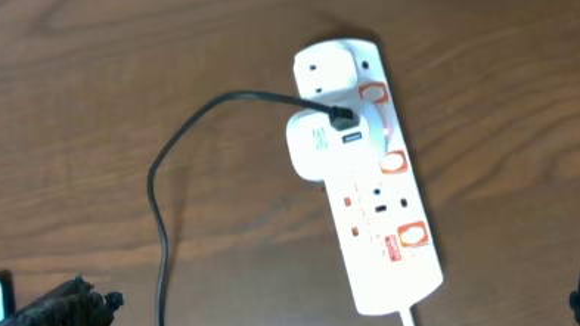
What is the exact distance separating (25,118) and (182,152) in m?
0.162

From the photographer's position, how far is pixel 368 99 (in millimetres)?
363

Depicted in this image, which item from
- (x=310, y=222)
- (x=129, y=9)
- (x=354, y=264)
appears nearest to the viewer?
(x=354, y=264)

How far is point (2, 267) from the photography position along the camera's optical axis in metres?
0.444

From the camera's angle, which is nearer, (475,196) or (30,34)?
(475,196)

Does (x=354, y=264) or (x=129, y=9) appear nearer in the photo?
(x=354, y=264)

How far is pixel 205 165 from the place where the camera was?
0.415 meters

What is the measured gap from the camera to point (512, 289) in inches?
13.84

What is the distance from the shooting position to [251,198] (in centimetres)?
40.3

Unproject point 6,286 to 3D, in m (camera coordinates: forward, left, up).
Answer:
(0.440, 0.247, -0.108)

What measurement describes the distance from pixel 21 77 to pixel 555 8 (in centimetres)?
48.5

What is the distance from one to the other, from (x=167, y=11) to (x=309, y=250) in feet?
0.830

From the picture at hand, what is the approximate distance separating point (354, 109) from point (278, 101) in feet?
0.296

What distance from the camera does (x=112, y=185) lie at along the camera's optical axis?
1.416 feet

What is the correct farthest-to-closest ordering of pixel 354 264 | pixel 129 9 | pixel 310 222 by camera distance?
pixel 129 9
pixel 310 222
pixel 354 264

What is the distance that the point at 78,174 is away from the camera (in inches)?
17.32

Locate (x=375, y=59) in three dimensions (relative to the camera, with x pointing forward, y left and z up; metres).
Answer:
(0.371, -0.068, 0.082)

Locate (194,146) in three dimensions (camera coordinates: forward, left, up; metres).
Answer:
(0.420, 0.082, 0.015)

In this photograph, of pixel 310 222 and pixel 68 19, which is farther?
pixel 68 19

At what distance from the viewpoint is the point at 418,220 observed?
0.351m

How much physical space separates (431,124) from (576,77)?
0.119 metres

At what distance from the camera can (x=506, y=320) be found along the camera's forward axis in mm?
350

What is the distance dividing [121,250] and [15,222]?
0.356ft
